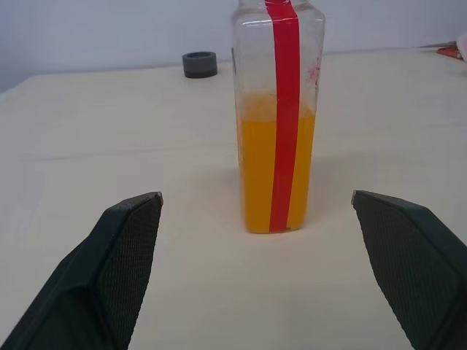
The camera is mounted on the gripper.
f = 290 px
Q1. If this image were projected onto a thin translucent screen, which side of the bottle near (278, 33) would the cap near (200, 65) seem to be on, left or right, to someone standing behind the screen?
(A) left (B) right
A1. (B)

Q2. If a depth image from this camera shows near things brighter, would the bottle near (278, 33) appear darker than the cap near (200, 65)?
(A) yes (B) no
A2. (B)

Q3. Which fits the blank to make this false, closer to or farther from: 'the cap near (200, 65) is ___ the camera than the bottle near (278, 33)'?
(A) farther from (B) closer to
A3. (B)

